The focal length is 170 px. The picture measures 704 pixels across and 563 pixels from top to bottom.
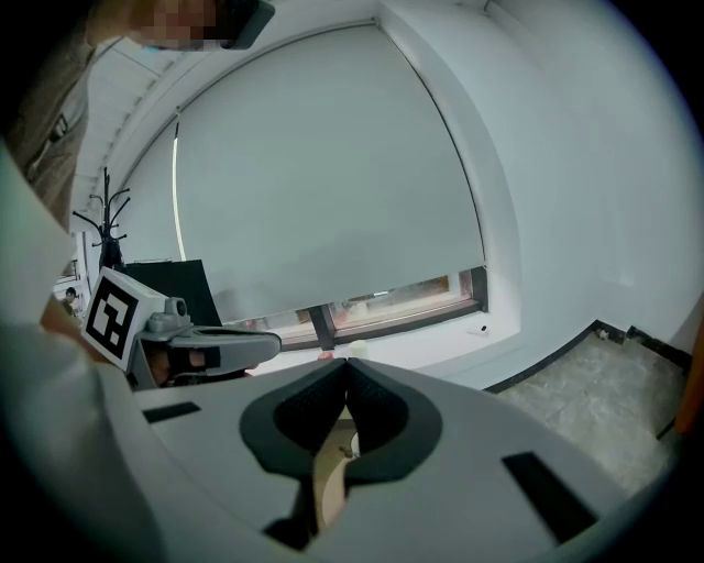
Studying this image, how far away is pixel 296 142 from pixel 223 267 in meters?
0.773

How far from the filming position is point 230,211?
0.747m

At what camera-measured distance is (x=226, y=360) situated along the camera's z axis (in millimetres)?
119

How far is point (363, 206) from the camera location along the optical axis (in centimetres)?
69.2

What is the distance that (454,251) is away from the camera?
0.691 meters

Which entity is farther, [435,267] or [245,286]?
[245,286]

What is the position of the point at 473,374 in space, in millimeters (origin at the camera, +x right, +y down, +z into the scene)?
(550, 430, 593)

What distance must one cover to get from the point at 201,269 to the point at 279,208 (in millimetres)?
463

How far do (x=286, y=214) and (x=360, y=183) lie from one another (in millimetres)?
370

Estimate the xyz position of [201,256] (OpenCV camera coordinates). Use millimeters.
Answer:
(-921, -140, 813)

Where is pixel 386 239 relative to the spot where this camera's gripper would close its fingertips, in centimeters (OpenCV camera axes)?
(15.9, -23.0, 60.3)

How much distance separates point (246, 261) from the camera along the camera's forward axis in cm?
78.6

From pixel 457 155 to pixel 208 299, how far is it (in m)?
1.335

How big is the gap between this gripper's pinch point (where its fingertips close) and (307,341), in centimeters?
92.1

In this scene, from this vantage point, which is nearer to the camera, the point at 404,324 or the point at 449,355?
the point at 449,355

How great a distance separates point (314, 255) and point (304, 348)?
1.858 ft

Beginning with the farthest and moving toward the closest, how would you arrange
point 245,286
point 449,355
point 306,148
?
1. point 245,286
2. point 306,148
3. point 449,355

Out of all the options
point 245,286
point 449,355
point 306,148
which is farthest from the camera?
point 245,286

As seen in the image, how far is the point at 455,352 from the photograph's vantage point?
1.954 feet

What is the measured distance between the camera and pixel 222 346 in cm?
11.8

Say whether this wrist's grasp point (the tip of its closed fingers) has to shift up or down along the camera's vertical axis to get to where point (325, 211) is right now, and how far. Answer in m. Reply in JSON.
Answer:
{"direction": "up", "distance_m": 0.358}

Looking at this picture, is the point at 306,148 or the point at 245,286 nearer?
the point at 306,148

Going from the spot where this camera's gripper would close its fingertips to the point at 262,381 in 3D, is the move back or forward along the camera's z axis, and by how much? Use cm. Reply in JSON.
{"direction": "back", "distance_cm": 4.5}

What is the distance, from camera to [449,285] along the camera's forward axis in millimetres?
1146

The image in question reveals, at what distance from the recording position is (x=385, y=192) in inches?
26.55

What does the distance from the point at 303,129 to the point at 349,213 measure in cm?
51.8

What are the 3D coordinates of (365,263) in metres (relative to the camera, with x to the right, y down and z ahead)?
(0.062, -0.072, 0.735)
